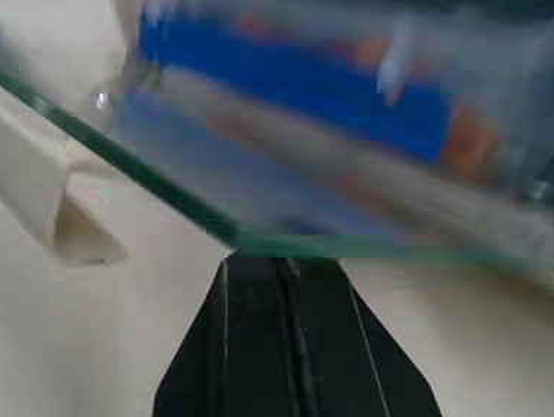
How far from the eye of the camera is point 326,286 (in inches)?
2.93

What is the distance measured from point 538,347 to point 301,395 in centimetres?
14.0

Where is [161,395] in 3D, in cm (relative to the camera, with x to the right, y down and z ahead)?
(-1.3, 2.0, 6.3)

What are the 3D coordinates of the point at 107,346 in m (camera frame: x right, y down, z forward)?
(-0.061, 0.050, 0.205)

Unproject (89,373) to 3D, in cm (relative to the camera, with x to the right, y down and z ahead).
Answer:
(-6.5, 5.8, 19.8)

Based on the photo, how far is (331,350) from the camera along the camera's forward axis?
65 mm

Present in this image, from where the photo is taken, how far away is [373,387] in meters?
0.063

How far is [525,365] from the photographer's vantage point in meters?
0.173

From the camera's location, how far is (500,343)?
7.03 inches

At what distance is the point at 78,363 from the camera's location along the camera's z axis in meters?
0.202

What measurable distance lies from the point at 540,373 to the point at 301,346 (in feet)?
0.436

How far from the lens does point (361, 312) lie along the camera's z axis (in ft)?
0.235

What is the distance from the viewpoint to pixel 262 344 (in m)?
0.065

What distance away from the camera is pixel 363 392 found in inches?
2.43
